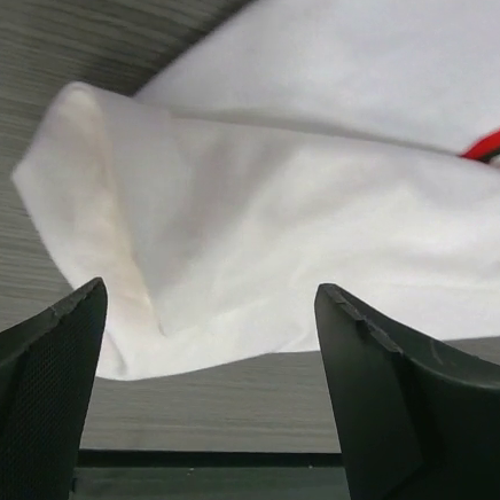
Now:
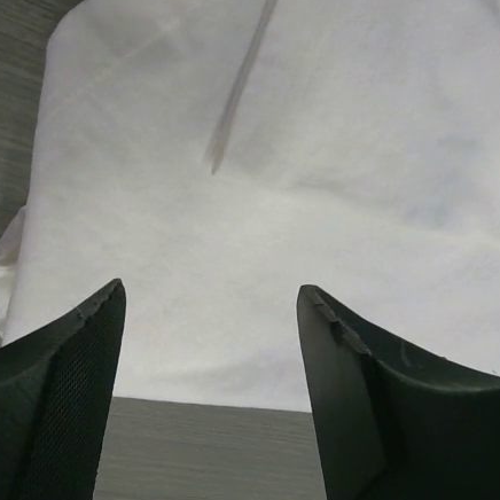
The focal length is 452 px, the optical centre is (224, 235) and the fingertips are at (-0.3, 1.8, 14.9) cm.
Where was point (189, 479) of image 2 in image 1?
[227, 398]
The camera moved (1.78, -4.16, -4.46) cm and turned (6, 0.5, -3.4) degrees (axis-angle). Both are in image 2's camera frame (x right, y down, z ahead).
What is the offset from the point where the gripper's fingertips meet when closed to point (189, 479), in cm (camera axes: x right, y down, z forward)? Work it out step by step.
In image 1: (227, 398)
Lens distortion: small, but the shift is too small to rely on once the turn is undone
Depth by eye ≈ 34.2 cm
Right of the camera ≈ -2.7 cm
Down from the camera ≈ 18.7 cm
From the fingertips = (right, down, depth) − fingertips = (-2.7, 18.7, 34.2) − (-0.3, 1.8, 14.9) = (-2.4, 16.9, 19.3) cm
Would closing now pinch that exact spot? no
